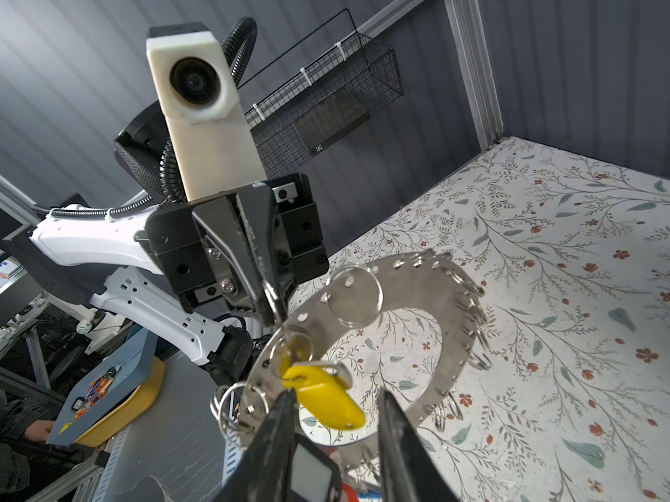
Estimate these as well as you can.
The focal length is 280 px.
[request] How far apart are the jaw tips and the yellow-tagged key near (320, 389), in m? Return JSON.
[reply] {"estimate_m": 0.006}
